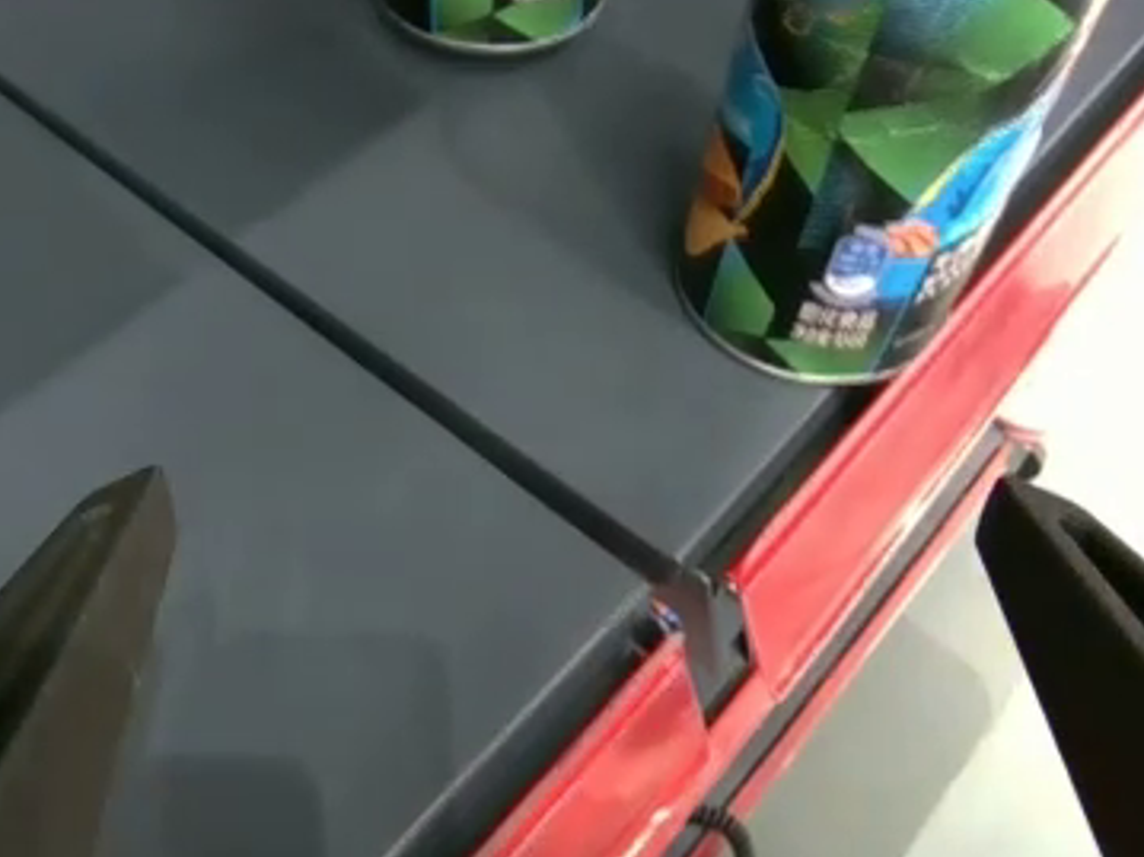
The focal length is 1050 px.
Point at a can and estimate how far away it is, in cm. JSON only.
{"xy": [900, 58], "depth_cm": 17.9}
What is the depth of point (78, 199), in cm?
26.7
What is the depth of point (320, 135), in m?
0.28
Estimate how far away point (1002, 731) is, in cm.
115.7
